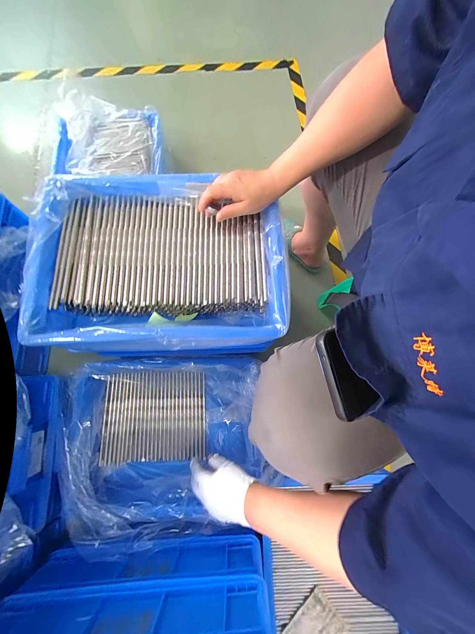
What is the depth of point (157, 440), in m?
0.47
